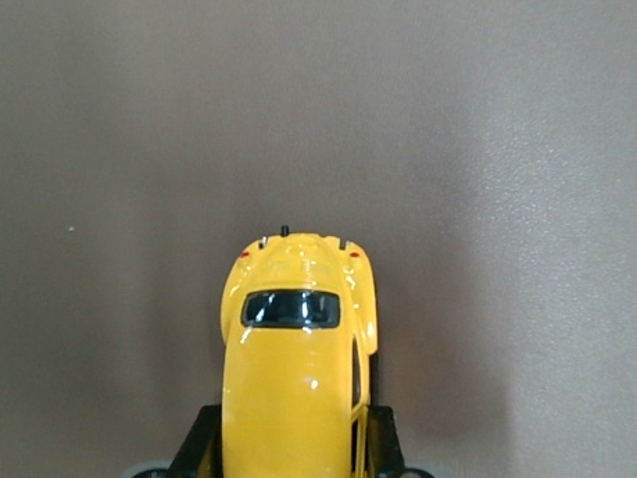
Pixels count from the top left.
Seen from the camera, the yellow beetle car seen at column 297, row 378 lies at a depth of 13.4 centimetres.
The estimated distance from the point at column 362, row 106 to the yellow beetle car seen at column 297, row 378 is 8.7 centimetres.
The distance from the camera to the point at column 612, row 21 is 15.7 centimetres.
